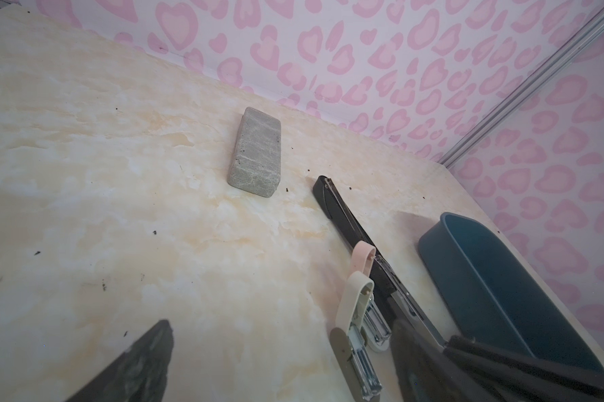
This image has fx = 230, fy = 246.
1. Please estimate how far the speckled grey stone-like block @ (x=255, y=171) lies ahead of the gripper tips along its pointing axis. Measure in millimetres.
217 mm
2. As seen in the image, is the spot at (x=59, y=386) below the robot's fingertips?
Yes
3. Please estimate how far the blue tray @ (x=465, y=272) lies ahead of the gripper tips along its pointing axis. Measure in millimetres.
176 mm
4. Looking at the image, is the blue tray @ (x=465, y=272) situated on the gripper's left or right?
Right
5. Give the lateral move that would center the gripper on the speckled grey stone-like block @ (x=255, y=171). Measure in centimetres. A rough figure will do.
3 cm left
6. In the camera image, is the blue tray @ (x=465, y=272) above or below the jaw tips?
Above
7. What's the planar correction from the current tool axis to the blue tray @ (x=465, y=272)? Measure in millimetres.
260 mm right, 133 mm down
